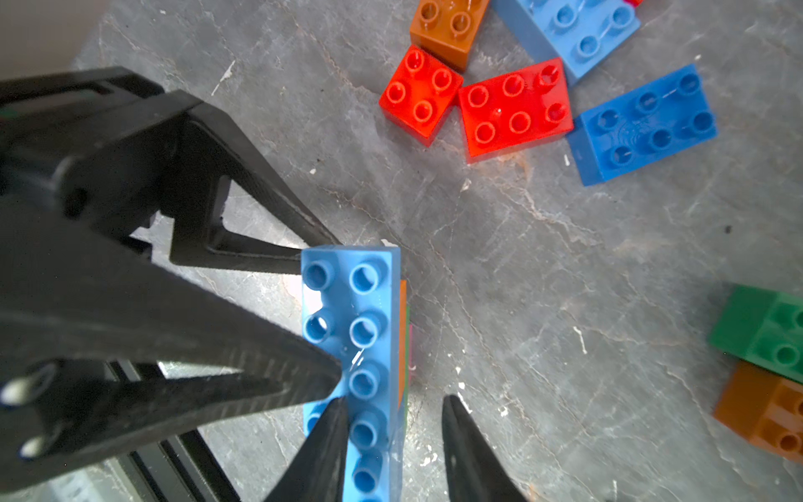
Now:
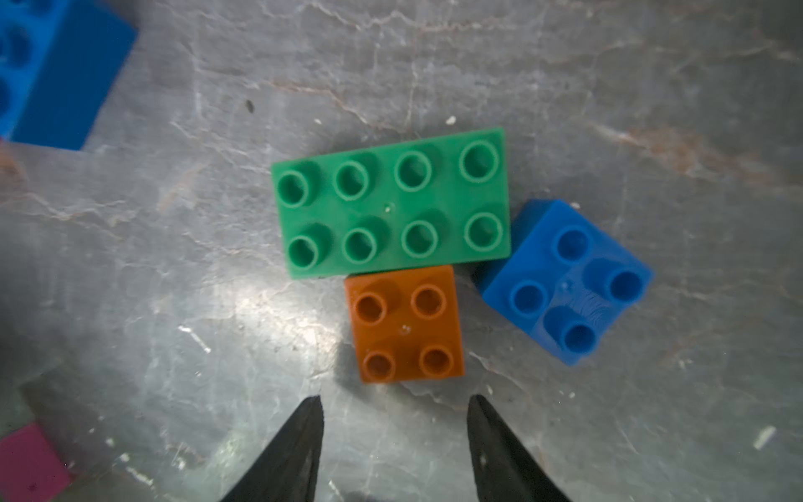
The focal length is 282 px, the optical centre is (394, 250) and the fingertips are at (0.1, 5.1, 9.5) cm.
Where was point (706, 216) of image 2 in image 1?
out of view
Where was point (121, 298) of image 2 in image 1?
[543, 286]
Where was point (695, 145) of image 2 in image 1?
out of view
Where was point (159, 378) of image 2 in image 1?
[531, 349]
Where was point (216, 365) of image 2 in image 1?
[583, 364]
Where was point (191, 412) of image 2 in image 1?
[540, 383]
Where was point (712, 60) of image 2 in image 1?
out of view
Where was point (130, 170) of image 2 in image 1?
[612, 217]
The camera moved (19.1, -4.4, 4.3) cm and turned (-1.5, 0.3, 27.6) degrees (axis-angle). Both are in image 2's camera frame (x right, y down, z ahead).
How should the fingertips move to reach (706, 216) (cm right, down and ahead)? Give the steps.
In image 1: out of view, so can't triangulate
Estimated depth ≈ 8.6 cm
Right of the camera = (x − centre x) × depth / focal length = (706 − 394) × 8.6 / 282 = 9.5 cm
Down from the camera = (y − centre y) × depth / focal length = (216 − 250) × 8.6 / 282 = -1.0 cm
From the fingertips = (right, down, depth) − fingertips = (9.5, -1.0, 8.6) − (0.1, 5.1, 9.5) = (9.4, -6.1, -0.9) cm
Between the fingers? no
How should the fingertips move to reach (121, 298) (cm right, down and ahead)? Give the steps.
In image 1: (543, 286)
Lens distortion: small
Without the rotation = (543, 286) rotated by (1.5, -0.3, -27.6) degrees = (539, 206)
Parallax in x = 539 − 121 = 418 px
Pixels from centre = 539 − 394 = 145 px
Depth = (focal length × move right − pixels from centre × move ahead) / parallax = (282 × 19.1 − 145 × 4.3) / 418 = (5386.2 − 623.5) / 418 = 4762.7 / 418 = 11.4 cm
Right of the camera ≈ -11.1 cm
Down from the camera ≈ 1.8 cm
From the fingertips = (right, down, depth) − fingertips = (-11.1, 1.8, 11.4) − (0.1, 5.1, 9.5) = (-11.2, -3.3, 1.9) cm
Between the fingers? no
